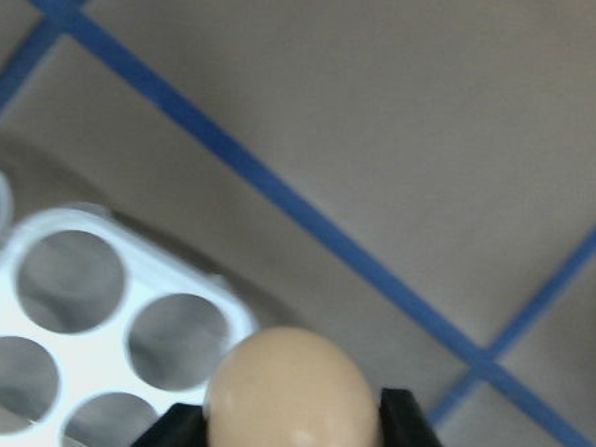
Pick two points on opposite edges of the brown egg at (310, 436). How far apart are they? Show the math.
Physical span ≈ 3.8 cm
Endpoints: (208, 436), (381, 436)
Span in pixels = 381 - 208 = 173 px
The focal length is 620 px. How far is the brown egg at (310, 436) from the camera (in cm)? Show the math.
Distance from the camera = focal length × physical span / span in pixels = 620 × 3.8 / 173 = 13.6 cm
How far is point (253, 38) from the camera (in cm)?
24.4
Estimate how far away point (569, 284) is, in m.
0.282
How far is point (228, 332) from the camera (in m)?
0.256
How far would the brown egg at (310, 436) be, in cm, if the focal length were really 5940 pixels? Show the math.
Distance from the camera = focal length × physical span / span in pixels = 5940 × 3.8 / 173 = 130.5 cm
